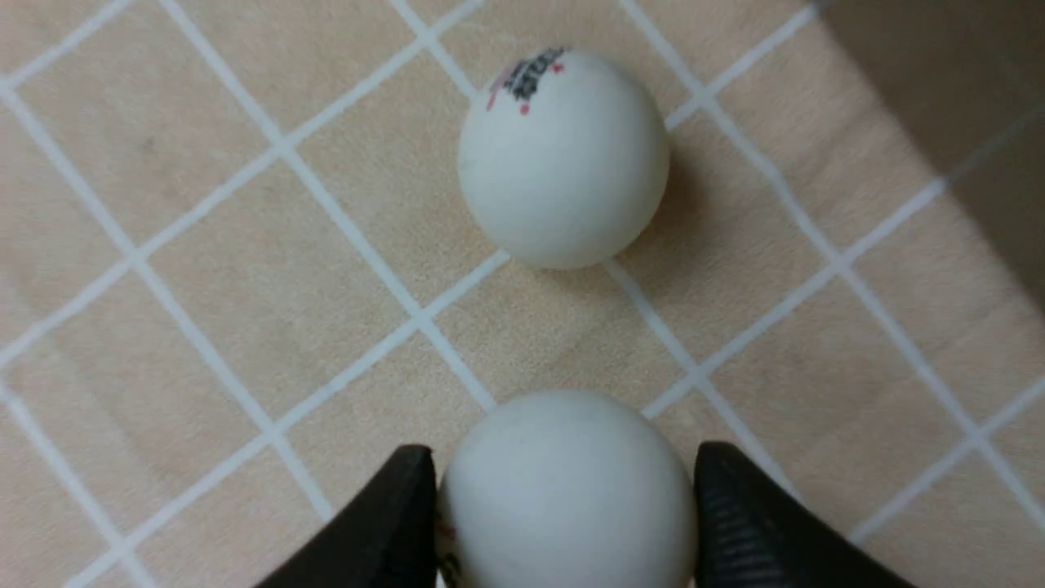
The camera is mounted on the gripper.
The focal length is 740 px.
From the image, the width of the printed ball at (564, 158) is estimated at 0.039 m.
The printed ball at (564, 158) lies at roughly 0.125 m from the camera.
